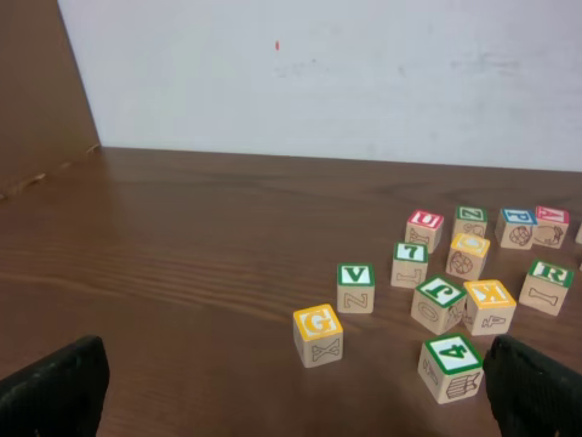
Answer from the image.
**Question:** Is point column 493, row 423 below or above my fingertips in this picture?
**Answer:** Below

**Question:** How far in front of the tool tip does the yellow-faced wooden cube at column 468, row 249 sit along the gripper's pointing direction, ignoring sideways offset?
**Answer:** About 23.9 centimetres

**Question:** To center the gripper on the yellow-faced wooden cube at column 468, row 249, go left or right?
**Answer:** Right

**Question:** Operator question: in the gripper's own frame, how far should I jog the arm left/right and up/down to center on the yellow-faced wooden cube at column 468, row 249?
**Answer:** Right: 16.1 centimetres and down: 11.0 centimetres

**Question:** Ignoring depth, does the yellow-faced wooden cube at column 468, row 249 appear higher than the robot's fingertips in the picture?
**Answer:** Yes

